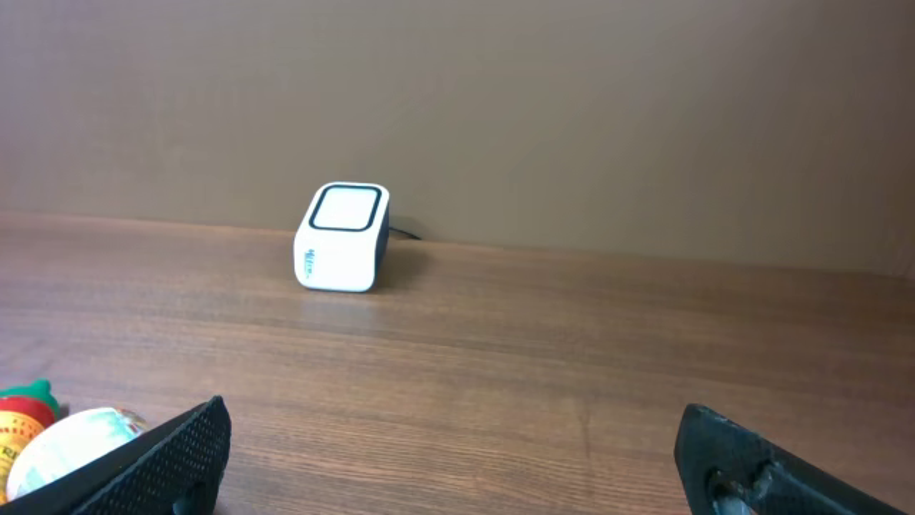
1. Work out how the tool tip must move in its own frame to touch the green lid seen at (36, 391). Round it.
left 28 cm, down 14 cm and forward 17 cm
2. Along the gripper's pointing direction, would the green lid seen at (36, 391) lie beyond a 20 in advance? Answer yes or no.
no
